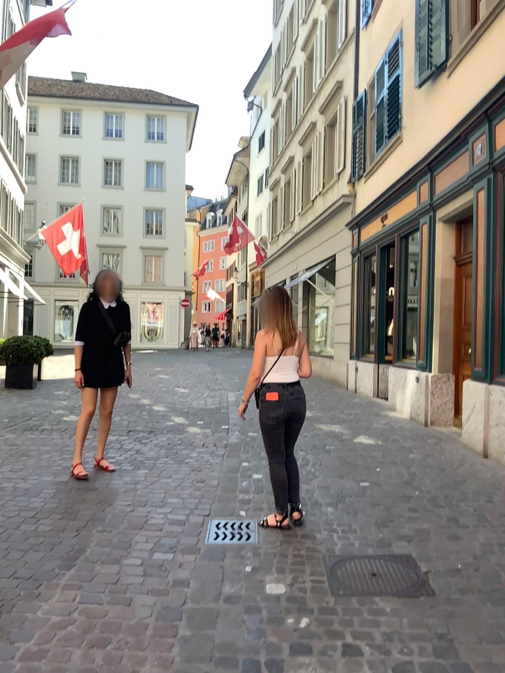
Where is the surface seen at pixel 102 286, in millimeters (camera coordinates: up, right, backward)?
(412, -1297, -4828)

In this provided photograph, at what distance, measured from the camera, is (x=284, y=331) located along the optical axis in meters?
3.60

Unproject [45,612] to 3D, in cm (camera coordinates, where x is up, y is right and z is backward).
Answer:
(-122, -92, -247)

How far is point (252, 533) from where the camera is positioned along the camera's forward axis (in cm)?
351

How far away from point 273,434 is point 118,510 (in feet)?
3.93

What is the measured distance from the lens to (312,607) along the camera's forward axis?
8.53 feet

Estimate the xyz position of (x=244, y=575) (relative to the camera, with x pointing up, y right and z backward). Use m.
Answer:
(-1.25, -0.05, -2.92)

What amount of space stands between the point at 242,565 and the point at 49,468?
2325 mm

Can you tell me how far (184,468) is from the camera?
16.1 feet

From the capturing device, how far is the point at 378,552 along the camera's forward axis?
3252mm

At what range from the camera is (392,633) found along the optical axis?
7.84 feet

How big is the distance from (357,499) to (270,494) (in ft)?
2.12

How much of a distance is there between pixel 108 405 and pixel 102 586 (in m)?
2.25

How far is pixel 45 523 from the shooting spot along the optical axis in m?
3.52

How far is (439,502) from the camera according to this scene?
4.08 metres

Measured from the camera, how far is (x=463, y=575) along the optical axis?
2.95 m

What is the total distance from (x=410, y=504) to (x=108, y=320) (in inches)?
111
